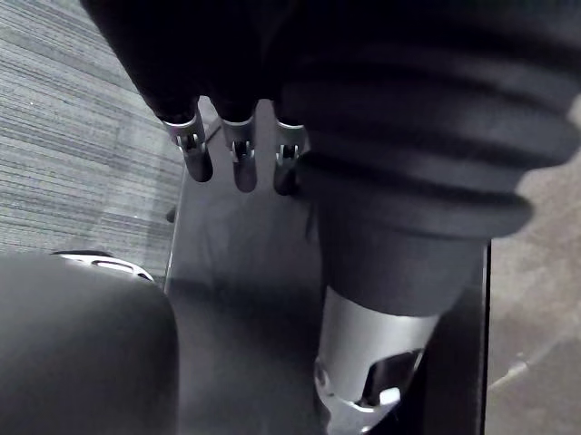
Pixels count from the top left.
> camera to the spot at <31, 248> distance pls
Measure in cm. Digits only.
48.3
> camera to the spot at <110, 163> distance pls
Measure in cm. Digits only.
55.4
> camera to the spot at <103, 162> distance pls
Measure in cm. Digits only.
54.8
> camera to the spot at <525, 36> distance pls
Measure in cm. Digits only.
4.0
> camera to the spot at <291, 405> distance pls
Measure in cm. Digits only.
14.0
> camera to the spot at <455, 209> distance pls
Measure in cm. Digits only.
5.1
